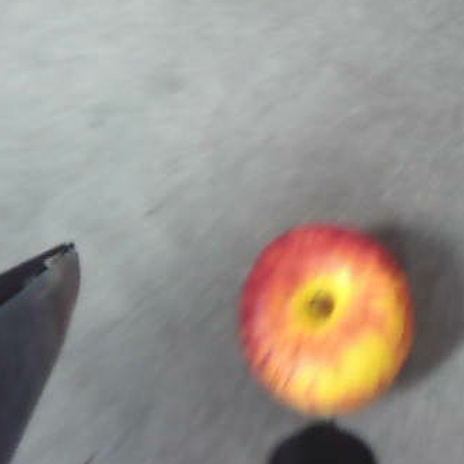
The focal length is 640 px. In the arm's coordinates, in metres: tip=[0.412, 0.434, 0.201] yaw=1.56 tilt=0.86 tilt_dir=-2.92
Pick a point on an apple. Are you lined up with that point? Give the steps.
Apple: at (326, 309)
Going straight down, the gripper lands at: (392, 345)
Error right in the picture ≈ -0.023 m
Error up in the picture ≈ 0.013 m
Picture right, in the arm's axes = (cos(yaw), sin(yaw)) = (cos(1.56), sin(1.56)) = (0.011, 1.000)
Picture up, in the arm's axes = (-sin(yaw), cos(yaw)) = (-1.000, 0.011)
Move = error right × picture right + error up × picture up = -0.023 × (0.011, 1.000) + 0.013 × (-1.000, 0.011) = (-0.013, -0.023) m
Target = tip + move = (0.412, 0.434) + (-0.013, -0.023) = (0.399, 0.411) m
Distance to move = √((-0.013)² + (-0.023)²) = 0.026 m
Lined up (within 0.02 m)? 0.026 ≥ 0.02, so no
